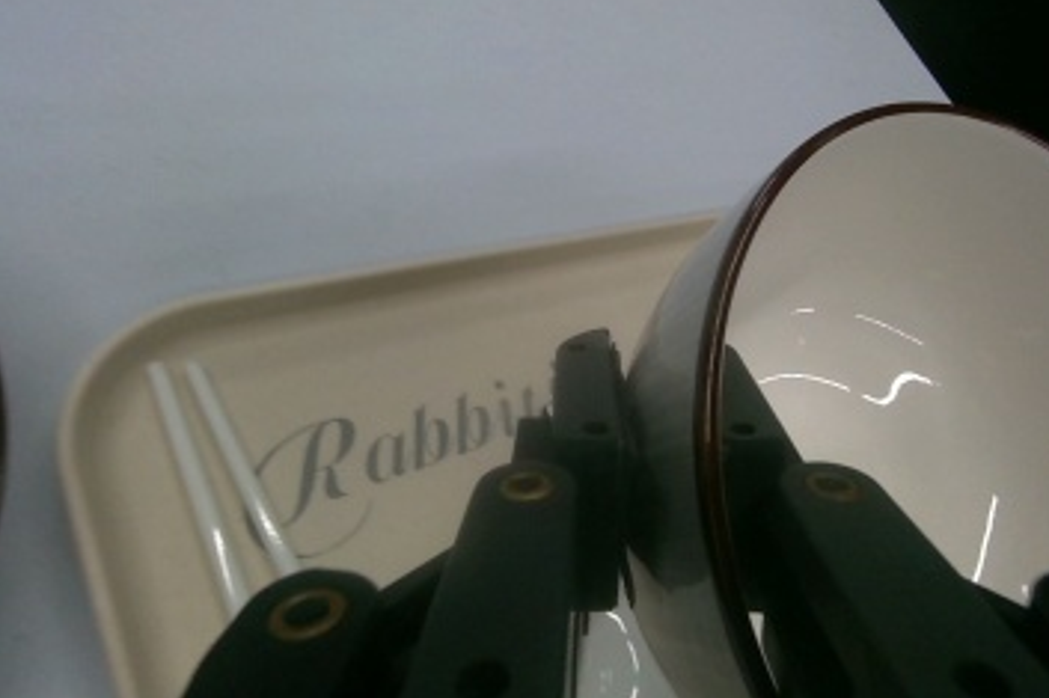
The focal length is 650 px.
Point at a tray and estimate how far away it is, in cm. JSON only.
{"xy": [381, 366], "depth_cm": 18.3}
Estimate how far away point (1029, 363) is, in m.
0.157
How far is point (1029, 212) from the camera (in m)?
0.137
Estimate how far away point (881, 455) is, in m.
0.167
